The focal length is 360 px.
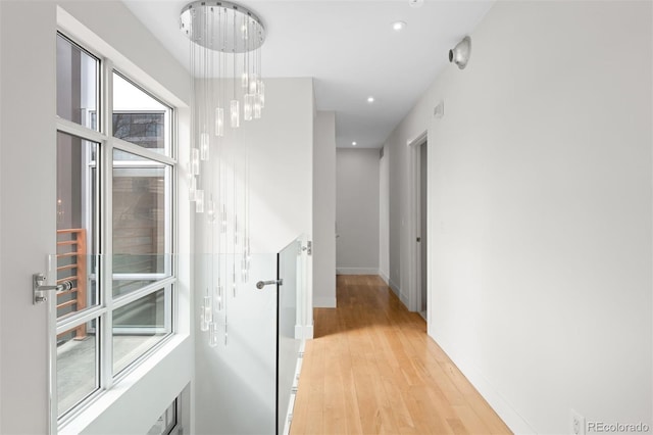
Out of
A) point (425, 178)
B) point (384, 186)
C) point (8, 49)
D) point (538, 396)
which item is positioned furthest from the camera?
point (384, 186)

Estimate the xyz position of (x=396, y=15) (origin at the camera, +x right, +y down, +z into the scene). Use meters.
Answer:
(0.48, -1.37, 2.46)

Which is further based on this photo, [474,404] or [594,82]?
[474,404]

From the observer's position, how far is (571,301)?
1.61 m

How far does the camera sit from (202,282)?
92.5 inches

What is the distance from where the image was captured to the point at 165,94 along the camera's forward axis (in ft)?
10.3

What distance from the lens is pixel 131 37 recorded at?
2.45 metres

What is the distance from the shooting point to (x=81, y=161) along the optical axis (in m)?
2.22

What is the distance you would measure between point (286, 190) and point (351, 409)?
83.1 inches

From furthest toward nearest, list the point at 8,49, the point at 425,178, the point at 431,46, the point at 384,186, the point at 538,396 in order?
1. the point at 384,186
2. the point at 425,178
3. the point at 431,46
4. the point at 538,396
5. the point at 8,49

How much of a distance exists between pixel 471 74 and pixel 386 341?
8.35ft

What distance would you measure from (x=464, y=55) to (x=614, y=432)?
2462 millimetres

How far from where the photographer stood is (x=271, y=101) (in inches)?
146

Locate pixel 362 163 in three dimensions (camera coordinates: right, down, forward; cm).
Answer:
(75, -111, 746)

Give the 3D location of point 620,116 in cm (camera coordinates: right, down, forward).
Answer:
(109, -37, 133)

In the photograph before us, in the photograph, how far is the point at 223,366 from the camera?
2385mm

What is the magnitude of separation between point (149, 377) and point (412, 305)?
3.33 metres

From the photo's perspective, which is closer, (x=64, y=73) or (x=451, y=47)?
(x=64, y=73)

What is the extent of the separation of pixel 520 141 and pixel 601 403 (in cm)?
132

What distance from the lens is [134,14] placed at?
247 cm

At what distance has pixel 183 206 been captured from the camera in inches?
138

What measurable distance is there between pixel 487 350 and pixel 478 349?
16 cm
